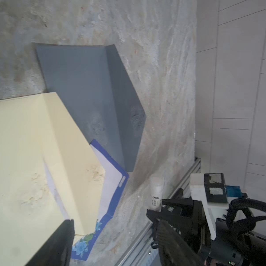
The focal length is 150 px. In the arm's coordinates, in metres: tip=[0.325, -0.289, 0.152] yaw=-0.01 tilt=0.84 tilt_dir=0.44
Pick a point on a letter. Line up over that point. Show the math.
Letter: at (110, 184)
Spot straight below the gripper: (37, 173)
Gap right in the picture ≈ 0.129 m
Gap up in the picture ≈ -0.053 m
Picture right, in the arm's axes = (cos(yaw), sin(yaw)) = (cos(-0.01), sin(-0.01)) = (1.000, -0.010)
Picture up, in the arm's axes = (-sin(yaw), cos(yaw)) = (0.010, 1.000)
Move = gap right × picture right + gap up × picture up = 0.129 × (1.000, -0.010) + (-0.053) × (0.010, 1.000) = (0.128, -0.054) m
Goal = tip + move = (0.325, -0.289) + (0.128, -0.054) = (0.453, -0.343) m
Distance to move = √(0.128² + (-0.054)²) = 0.139 m
Lined up to begin with (within 0.02 m)? 0.139 ≥ 0.02, so no
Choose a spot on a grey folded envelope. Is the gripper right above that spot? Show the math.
Grey folded envelope: at (90, 92)
Spot straight below the gripper: (37, 173)
Gap right in the picture ≈ 0.083 m
Gap up in the picture ≈ 0.103 m
Picture right, in the arm's axes = (cos(yaw), sin(yaw)) = (cos(-0.01), sin(-0.01)) = (1.000, -0.010)
Picture up, in the arm's axes = (-sin(yaw), cos(yaw)) = (0.010, 1.000)
Move = gap right × picture right + gap up × picture up = 0.083 × (1.000, -0.010) + 0.103 × (0.010, 1.000) = (0.084, 0.102) m
Goal = tip + move = (0.325, -0.289) + (0.084, 0.102) = (0.409, -0.187) m
Distance to move = √(0.084² + 0.102²) = 0.132 m
Lined up (within 0.02 m)? 0.132 ≥ 0.02, so no
